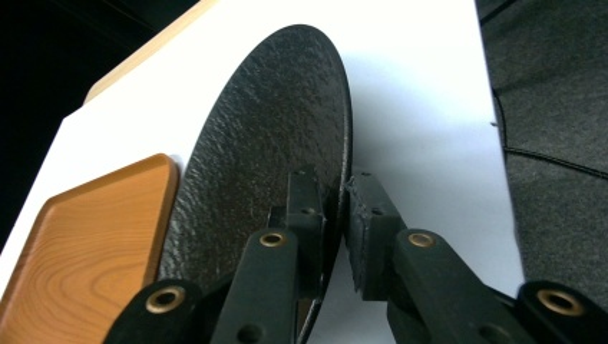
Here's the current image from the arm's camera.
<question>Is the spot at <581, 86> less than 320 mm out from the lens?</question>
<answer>no</answer>
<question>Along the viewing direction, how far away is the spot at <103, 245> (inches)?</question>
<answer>Around 12.8 in.</answer>
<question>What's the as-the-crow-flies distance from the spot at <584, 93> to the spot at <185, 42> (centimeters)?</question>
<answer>I'd say 82.4 cm.</answer>
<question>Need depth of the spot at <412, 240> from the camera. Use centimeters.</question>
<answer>Around 7.1 cm.</answer>
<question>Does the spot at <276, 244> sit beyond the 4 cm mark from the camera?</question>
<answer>yes</answer>
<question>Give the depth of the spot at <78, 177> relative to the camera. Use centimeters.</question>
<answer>Roughly 48.1 cm from the viewpoint.</answer>
